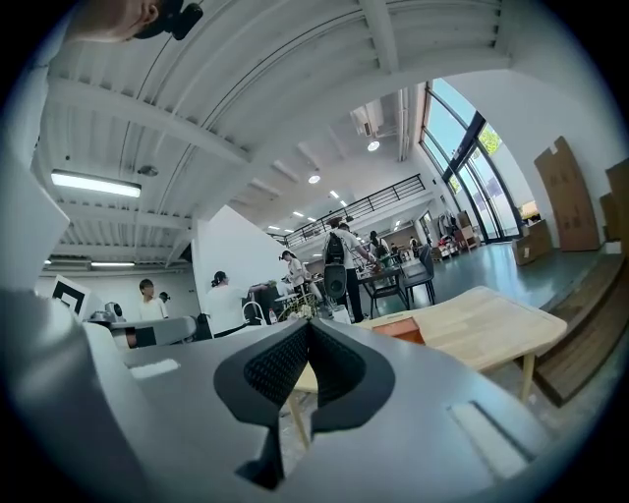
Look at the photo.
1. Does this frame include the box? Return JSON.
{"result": true}
